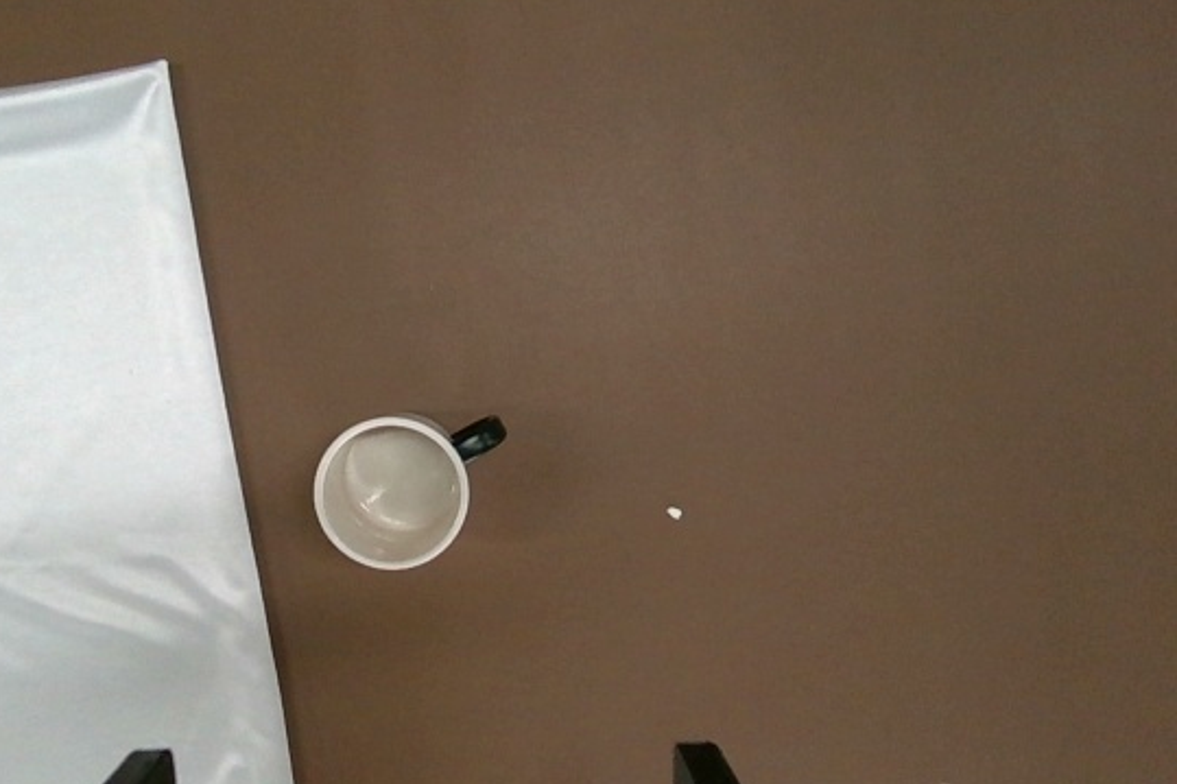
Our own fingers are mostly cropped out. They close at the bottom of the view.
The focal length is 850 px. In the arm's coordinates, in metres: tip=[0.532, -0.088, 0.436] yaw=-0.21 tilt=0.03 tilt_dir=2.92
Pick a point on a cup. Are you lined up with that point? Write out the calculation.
Cup: pixel (394, 479)
Where the gripper would land: (478, 463)
Error right in the picture ≈ -0.060 m
Error up in the picture ≈ -0.011 m
Picture right, in the arm's axes = (cos(yaw), sin(yaw)) = (cos(-0.21), sin(-0.21)) = (0.978, -0.208)
Picture up, in the arm's axes = (-sin(yaw), cos(yaw)) = (0.208, 0.978)
Move = error right × picture right + error up × picture up = -0.060 × (0.978, -0.208) + (-0.011) × (0.208, 0.978) = (-0.061, 0.002) m
Target = tip + move = (0.532, -0.088) + (-0.061, 0.002) = (0.471, -0.086) m
Length of the move = √((-0.061)² + 0.002²) = 0.061 m
Lined up (within 0.02 m)? 0.061 ≥ 0.02, so no
